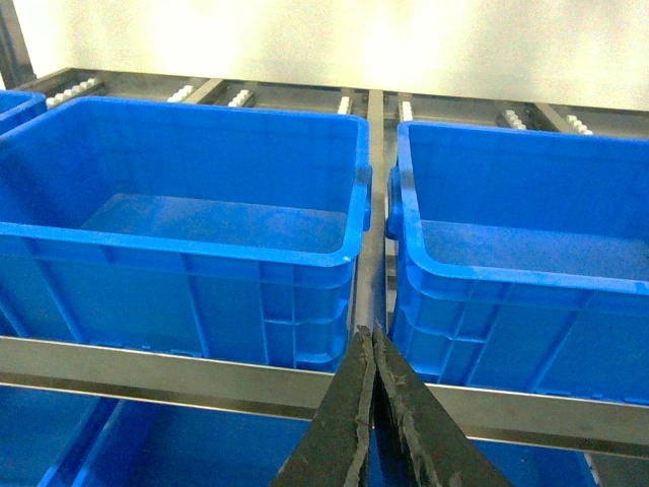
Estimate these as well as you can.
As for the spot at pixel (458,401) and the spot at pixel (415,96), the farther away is the spot at pixel (415,96).
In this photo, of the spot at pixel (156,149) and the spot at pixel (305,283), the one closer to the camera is the spot at pixel (305,283).
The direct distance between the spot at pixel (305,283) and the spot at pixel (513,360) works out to 8 in.
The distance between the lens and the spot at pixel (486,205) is 25 in.
